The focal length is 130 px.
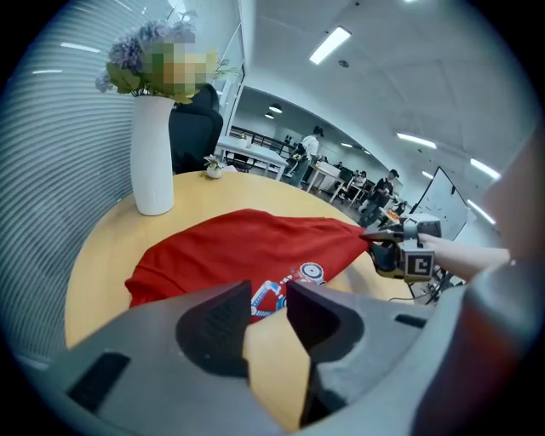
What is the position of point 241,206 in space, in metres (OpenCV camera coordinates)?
(-0.086, -0.036, 0.383)

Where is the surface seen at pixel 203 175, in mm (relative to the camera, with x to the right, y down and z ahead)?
(-270, -172, 473)

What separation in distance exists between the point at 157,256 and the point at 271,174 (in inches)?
149.61

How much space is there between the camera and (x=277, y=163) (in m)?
1.50

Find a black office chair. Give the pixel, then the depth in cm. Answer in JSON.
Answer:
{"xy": [195, 128], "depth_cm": 49.6}

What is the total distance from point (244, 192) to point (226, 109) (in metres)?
2.82

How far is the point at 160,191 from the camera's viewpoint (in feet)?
0.71

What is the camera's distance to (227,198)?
393 millimetres

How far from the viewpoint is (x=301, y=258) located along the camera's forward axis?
227mm

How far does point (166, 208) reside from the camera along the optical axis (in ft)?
0.81

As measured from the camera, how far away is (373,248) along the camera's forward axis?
256 millimetres

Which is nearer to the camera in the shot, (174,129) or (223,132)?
(174,129)

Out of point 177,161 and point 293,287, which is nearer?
point 293,287

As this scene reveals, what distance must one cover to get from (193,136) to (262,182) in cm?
42.7

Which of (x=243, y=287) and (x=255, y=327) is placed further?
(x=255, y=327)

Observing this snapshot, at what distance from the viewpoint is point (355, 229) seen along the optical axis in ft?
1.00

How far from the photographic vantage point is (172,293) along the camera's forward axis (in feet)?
0.44

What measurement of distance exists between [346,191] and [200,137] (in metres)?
4.54
